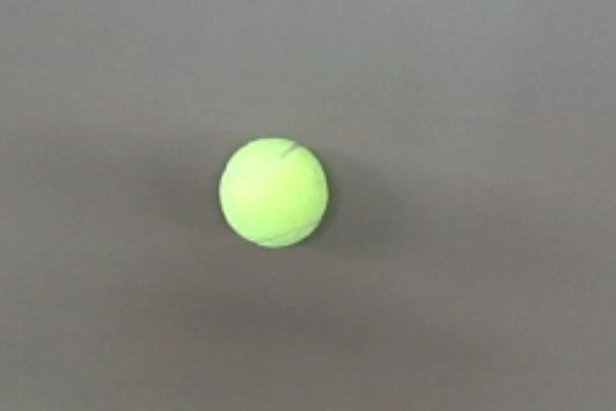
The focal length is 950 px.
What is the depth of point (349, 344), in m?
0.620
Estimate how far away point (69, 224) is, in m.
0.611
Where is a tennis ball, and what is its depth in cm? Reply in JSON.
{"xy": [271, 181], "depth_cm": 55.4}
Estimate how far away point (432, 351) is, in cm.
61.9
